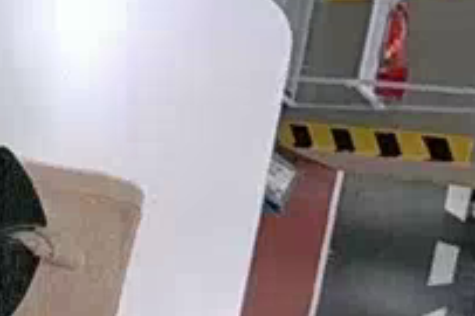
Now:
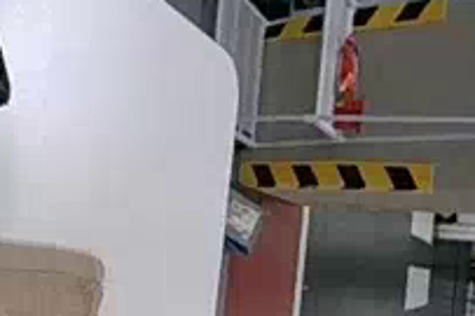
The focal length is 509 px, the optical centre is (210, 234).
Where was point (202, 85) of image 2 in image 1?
[260, 41]
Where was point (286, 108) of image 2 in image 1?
[329, 70]
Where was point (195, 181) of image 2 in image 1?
[246, 127]
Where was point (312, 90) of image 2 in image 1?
[357, 53]
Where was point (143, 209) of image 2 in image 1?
[202, 147]
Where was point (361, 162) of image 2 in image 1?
[399, 130]
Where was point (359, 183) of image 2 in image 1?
[395, 151]
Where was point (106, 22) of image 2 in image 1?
out of view
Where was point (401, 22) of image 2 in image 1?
out of view
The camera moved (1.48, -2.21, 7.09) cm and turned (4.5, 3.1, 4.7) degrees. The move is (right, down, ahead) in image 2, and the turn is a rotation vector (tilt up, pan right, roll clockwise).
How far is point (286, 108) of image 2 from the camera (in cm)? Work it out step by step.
Match in image 1: (329, 70)
Lens distortion: small
With the camera's turn undone = (329, 70) rotated by (-4.5, -3.1, -4.7) degrees = (286, 107)
Shift in y = 107 - 108 = -1 px, too small to triangulate
Estimated depth ≈ 212.4 cm
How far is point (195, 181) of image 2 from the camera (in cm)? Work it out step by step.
Match in image 1: (246, 127)
Lens distortion: small
With the camera's turn undone = (246, 127) rotated by (-4.5, -3.1, -4.7) degrees = (211, 167)
Shift in x = 211 - 195 = 16 px
Pixels from centre = 211 - 210 = 1 px
Depth = (focal length × move right - pixels from centre × move ahead) / shift = (509 × 1.48 - 1 × 7.09) / 16 = (753.32 - 7.09) / 16 = 746.23 / 16 = 46.6 cm
